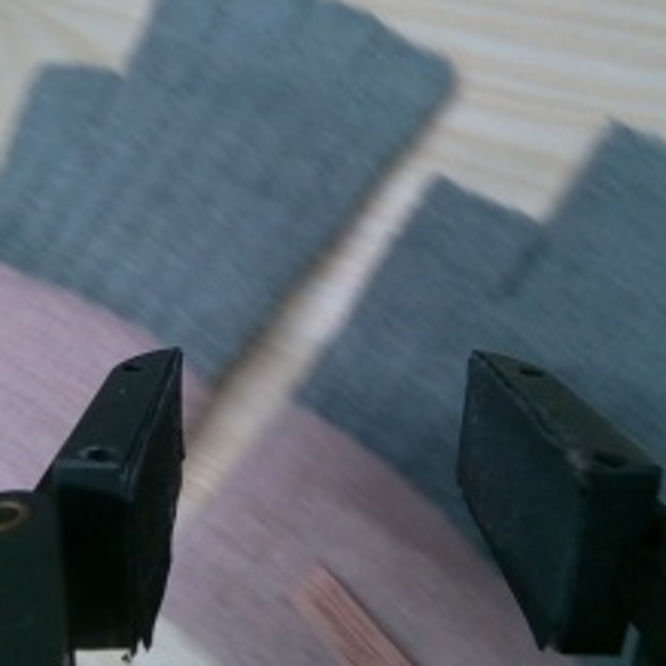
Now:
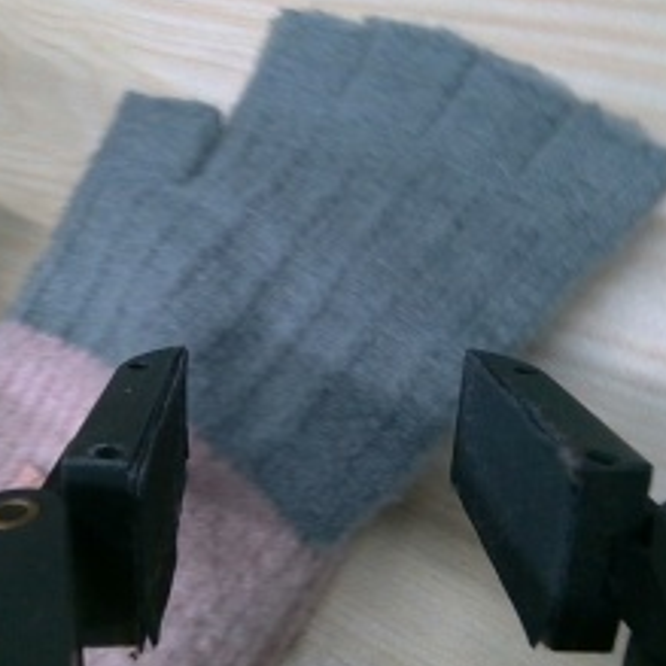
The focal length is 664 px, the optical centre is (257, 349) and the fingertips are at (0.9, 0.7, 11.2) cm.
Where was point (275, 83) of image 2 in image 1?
[158, 29]
